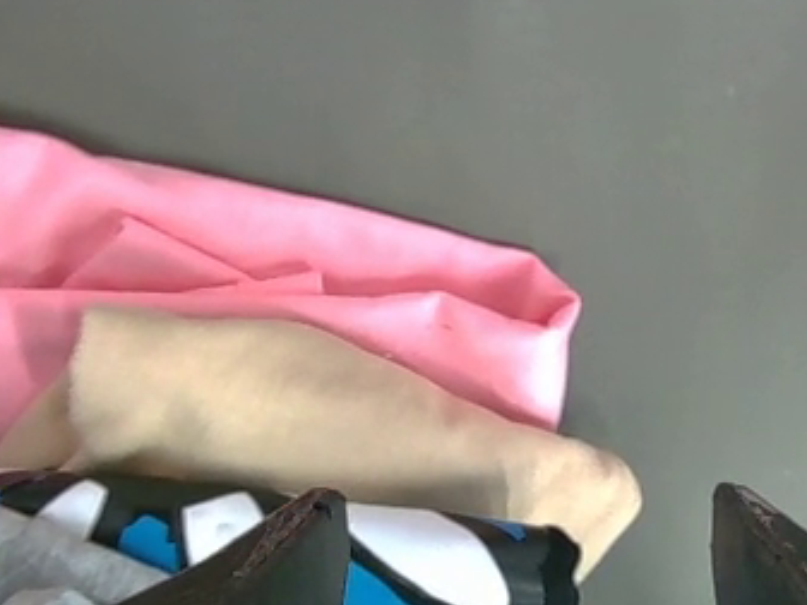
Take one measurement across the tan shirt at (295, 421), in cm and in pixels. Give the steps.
Physical size: about 17.3 cm
Edge pixels: (61, 377), (639, 488)
Apparent size = sqrt((639 - 61)^2 + (488 - 377)^2) = 589 px
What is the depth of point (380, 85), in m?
0.249
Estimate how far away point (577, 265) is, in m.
0.292
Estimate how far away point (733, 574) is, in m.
0.131
